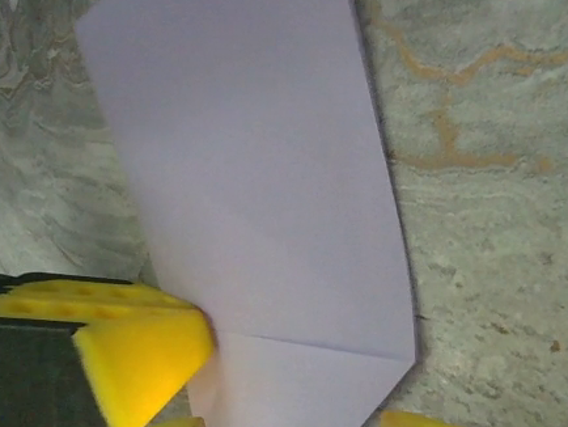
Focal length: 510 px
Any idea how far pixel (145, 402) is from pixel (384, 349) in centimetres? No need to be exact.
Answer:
7 cm
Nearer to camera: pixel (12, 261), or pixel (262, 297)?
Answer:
Pixel (262, 297)
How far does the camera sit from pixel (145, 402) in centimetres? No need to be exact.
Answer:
14 cm
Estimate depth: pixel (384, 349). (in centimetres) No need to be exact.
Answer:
11 cm
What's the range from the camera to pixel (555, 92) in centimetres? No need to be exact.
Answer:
8 cm
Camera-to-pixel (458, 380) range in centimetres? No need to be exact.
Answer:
10 cm
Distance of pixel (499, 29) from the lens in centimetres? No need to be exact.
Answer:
8 cm
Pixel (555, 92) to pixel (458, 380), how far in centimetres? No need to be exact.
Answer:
6 cm
